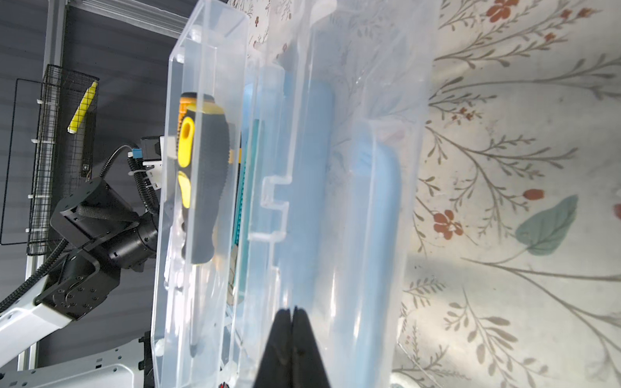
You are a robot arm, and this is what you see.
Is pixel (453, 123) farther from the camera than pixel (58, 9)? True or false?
False
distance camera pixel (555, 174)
Maybe 14.0cm.
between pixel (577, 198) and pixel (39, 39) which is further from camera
Pixel (39, 39) is further away.
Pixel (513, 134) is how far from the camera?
Pixel (513, 134) sits about 15.3cm away.
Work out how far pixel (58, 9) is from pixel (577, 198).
roughly 97.5cm
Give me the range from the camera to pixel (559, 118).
Maybe 13.8cm.
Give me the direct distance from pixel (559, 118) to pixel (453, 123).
About 5.1cm, straight-line.
